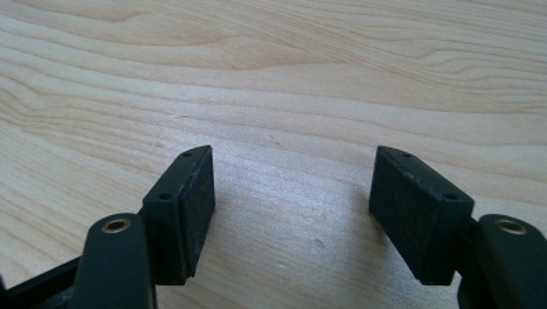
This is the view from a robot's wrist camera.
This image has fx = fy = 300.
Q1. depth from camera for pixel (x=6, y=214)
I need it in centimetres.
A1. About 10.7 centimetres.

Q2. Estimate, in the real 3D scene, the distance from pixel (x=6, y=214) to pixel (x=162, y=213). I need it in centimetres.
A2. About 8.4 centimetres.

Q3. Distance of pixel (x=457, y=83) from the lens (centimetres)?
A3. About 14.2 centimetres.

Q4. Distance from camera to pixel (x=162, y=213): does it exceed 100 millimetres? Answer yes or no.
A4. No.

